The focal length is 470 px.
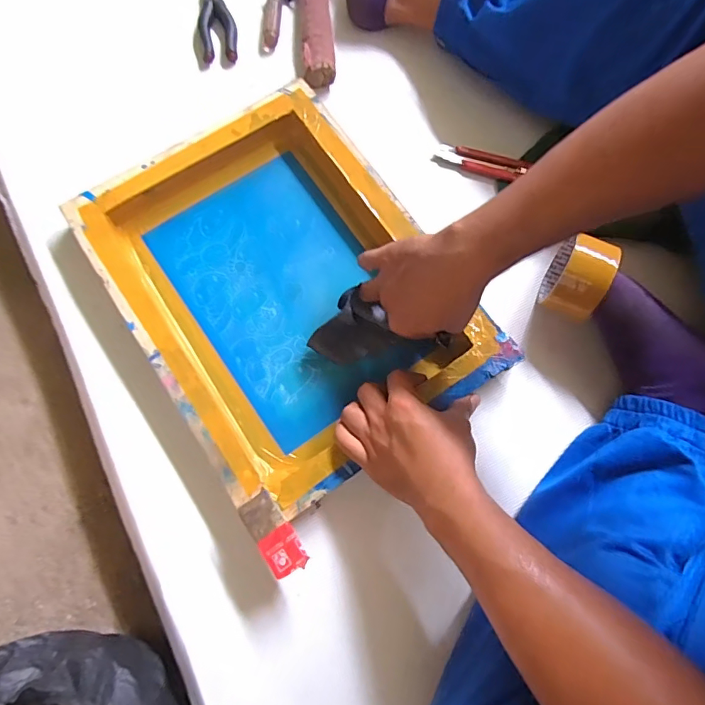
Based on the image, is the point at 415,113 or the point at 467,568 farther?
the point at 415,113

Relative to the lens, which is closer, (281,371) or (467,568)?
(467,568)

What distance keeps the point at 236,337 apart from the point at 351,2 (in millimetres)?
456

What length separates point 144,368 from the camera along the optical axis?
506 mm

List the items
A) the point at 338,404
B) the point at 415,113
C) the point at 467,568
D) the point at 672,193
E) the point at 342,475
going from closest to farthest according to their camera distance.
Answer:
the point at 672,193, the point at 467,568, the point at 342,475, the point at 338,404, the point at 415,113

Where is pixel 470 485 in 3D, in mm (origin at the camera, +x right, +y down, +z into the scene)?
(95, 107, 380)

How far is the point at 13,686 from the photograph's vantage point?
398 millimetres

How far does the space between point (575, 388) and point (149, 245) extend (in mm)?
494

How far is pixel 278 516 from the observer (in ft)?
1.41

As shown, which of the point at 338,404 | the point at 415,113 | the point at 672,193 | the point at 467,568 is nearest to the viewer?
the point at 672,193

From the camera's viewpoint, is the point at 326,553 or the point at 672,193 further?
the point at 326,553

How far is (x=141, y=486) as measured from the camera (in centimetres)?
48.2

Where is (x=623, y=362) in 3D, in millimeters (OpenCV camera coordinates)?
(268, 10, 467)

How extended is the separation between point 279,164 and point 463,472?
0.40 meters

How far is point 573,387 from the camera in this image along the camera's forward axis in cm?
50.3

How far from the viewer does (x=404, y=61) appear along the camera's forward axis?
1.982 feet

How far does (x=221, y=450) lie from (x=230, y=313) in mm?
154

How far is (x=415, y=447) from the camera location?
0.40m

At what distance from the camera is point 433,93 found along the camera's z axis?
59.9cm

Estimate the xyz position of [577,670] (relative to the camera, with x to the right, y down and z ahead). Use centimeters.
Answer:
(13.7, 19.3, 28.6)

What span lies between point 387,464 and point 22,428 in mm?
429

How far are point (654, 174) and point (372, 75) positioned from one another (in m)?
0.41

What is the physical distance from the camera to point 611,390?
1.626 ft
